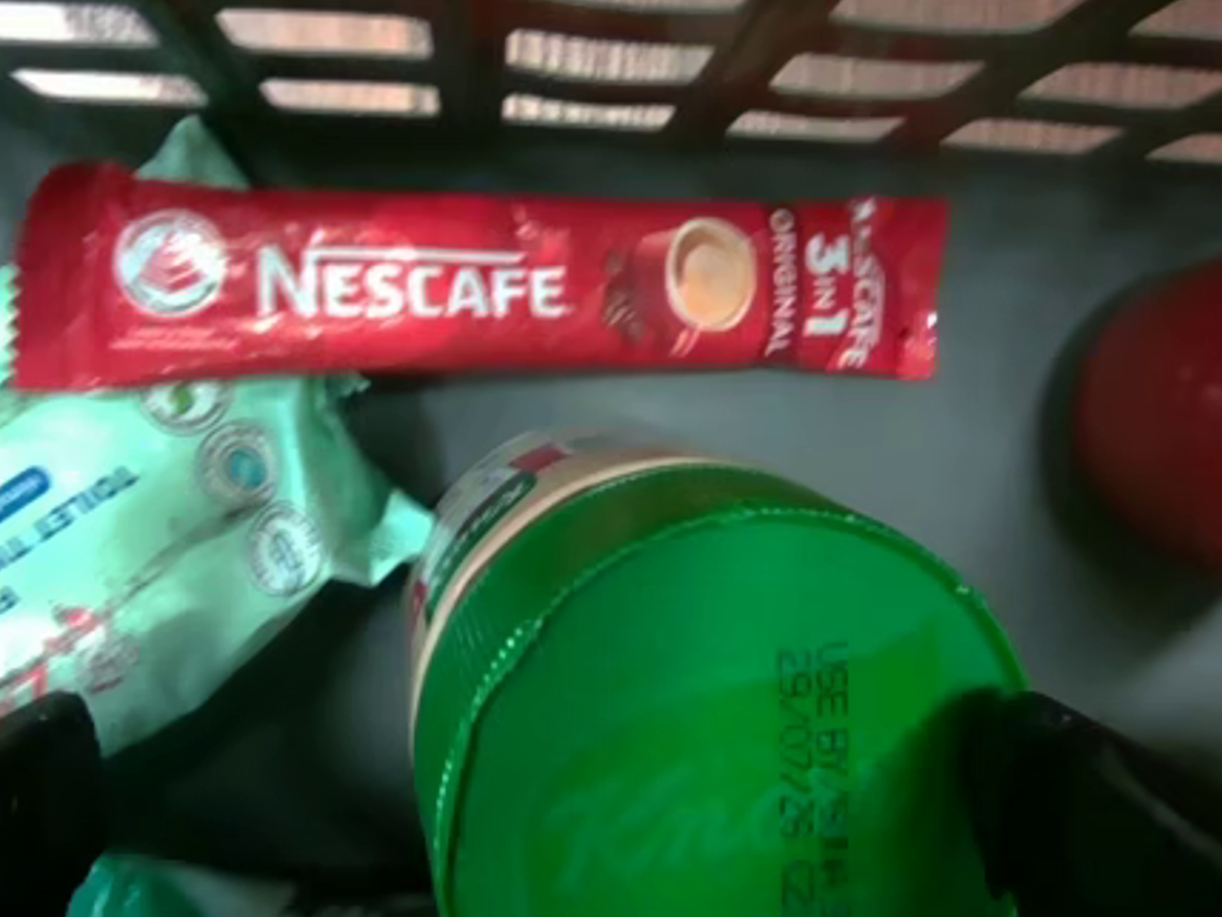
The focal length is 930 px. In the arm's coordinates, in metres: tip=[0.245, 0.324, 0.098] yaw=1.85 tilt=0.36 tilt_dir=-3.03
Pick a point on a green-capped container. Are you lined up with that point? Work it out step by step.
Green-capped container: at (700, 652)
Going straight down, the gripper lands at: (544, 743)
Gap right in the picture ≈ 0.014 m
Gap up in the picture ≈ 0.012 m
Picture right, in the arm's axes = (cos(yaw), sin(yaw)) = (cos(1.85), sin(1.85)) = (-0.276, 0.961)
Picture up, in the arm's axes = (-sin(yaw), cos(yaw)) = (-0.961, -0.276)
Move = gap right × picture right + gap up × picture up = 0.014 × (-0.276, 0.961) + 0.012 × (-0.961, -0.276) = (-0.015, 0.010) m
Target = tip + move = (0.245, 0.324) + (-0.015, 0.010) = (0.230, 0.334) m
Length of the move = √((-0.015)² + 0.010²) = 0.018 m
Lined up (within 0.02 m)? 0.018 < 0.02, so yes
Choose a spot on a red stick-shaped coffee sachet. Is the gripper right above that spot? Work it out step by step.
Red stick-shaped coffee sachet: at (187, 281)
Going straight down, the gripper lands at: (544, 743)
Gap right in the picture ≈ -0.050 m
Gap up in the picture ≈ 0.049 m
Picture right, in the arm's axes = (cos(yaw), sin(yaw)) = (cos(1.85), sin(1.85)) = (-0.276, 0.961)
Picture up, in the arm's axes = (-sin(yaw), cos(yaw)) = (-0.961, -0.276)
Move = gap right × picture right + gap up × picture up = -0.050 × (-0.276, 0.961) + 0.049 × (-0.961, -0.276) = (-0.033, -0.062) m
Target = tip + move = (0.245, 0.324) + (-0.033, -0.062) = (0.212, 0.262) m
Length of the move = √((-0.033)² + (-0.062)²) = 0.070 m
Lined up (within 0.02 m)? 0.070 ≥ 0.02, so no
